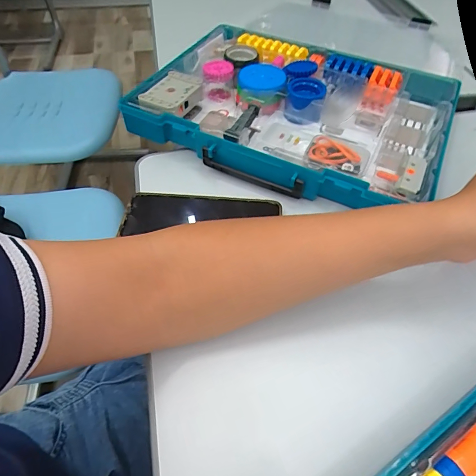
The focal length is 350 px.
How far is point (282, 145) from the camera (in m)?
0.416
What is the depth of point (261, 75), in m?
0.446
